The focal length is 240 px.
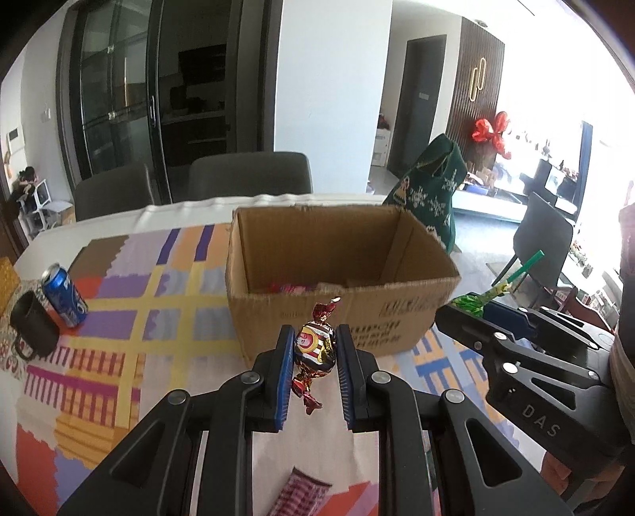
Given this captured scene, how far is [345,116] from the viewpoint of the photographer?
1170 mm

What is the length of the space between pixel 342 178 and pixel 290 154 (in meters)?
0.847

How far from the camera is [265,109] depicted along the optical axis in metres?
1.067

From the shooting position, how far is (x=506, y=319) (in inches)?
4.64

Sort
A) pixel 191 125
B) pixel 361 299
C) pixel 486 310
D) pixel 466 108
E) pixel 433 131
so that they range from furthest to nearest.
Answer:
1. pixel 191 125
2. pixel 433 131
3. pixel 466 108
4. pixel 361 299
5. pixel 486 310

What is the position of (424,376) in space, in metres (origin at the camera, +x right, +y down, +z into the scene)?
(0.151, 0.146, 0.288)

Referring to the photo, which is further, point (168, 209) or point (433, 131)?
point (433, 131)

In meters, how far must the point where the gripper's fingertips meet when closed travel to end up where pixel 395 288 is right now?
0.102

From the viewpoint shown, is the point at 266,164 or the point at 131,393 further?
the point at 266,164

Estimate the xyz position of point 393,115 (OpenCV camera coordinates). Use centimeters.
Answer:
(113.1, -220.3, 285.1)

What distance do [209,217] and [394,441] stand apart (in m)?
0.598

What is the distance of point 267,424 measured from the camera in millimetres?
64

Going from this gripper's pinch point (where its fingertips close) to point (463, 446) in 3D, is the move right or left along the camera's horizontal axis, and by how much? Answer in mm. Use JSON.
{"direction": "right", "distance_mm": 40}

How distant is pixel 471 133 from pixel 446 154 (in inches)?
94.70

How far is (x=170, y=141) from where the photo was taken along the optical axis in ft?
8.286

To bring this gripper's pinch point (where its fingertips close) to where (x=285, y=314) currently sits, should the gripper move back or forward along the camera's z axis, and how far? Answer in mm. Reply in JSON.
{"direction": "forward", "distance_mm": 68}

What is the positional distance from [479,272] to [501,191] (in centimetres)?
278.9

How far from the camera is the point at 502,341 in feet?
0.308

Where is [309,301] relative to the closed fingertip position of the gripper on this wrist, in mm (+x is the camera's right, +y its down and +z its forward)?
(-4, -9, 62)

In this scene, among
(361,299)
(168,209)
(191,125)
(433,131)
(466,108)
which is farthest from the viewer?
(191,125)

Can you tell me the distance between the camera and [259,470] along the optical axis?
0.188m

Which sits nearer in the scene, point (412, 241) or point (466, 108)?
point (412, 241)

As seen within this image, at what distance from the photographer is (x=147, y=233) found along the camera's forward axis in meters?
0.491

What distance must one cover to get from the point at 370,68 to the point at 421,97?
2099 millimetres

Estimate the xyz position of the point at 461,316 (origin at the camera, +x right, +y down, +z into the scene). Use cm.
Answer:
(8.5, 2.7, 12.1)

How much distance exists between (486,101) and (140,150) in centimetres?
393.6

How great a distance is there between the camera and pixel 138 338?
286 mm
